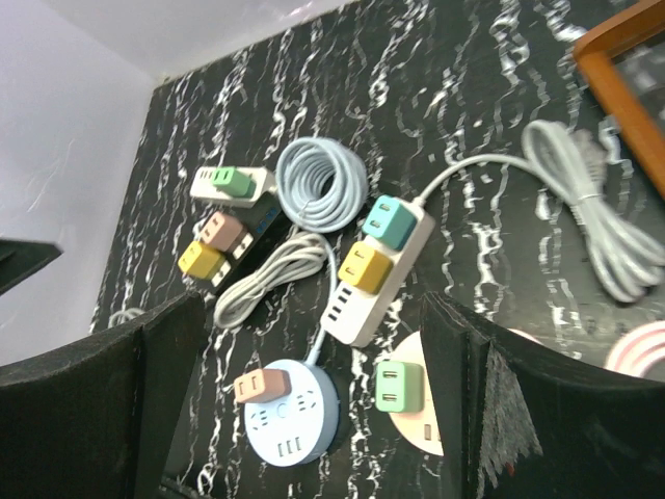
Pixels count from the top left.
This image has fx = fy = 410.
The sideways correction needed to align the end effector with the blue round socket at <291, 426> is 3 centimetres to the left.
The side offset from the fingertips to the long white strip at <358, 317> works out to 4 centimetres to the right.
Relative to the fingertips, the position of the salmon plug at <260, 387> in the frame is lower.
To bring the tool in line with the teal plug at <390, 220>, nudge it right.
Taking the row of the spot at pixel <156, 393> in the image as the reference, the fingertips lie above it.
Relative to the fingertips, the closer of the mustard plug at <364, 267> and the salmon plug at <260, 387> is the mustard plug.
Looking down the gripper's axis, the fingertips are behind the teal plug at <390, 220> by 18 centimetres.
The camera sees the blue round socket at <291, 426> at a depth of 42 centimetres.
